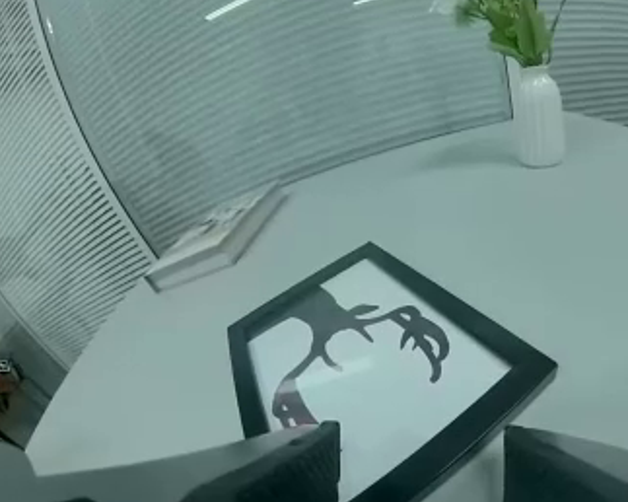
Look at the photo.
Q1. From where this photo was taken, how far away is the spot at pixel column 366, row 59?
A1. 58.3 cm from the camera.

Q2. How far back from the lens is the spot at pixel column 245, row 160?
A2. 74.9 cm or so.

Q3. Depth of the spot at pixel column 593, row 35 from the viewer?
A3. That's 41.0 cm.

